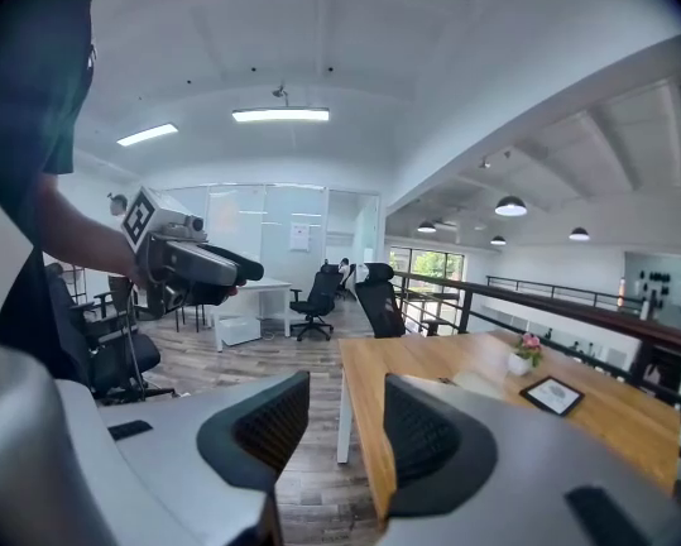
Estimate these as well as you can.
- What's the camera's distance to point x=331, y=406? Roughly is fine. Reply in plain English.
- 1.3 m.
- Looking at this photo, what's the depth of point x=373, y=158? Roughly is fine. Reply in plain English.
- Close to 3.2 m.
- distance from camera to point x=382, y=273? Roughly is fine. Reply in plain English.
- It's about 1.6 m away.
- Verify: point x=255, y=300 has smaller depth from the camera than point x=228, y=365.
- no
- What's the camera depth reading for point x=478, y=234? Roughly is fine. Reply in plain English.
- It's roughly 5.5 m from the lens.
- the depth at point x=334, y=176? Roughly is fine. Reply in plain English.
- It's 3.2 m away.
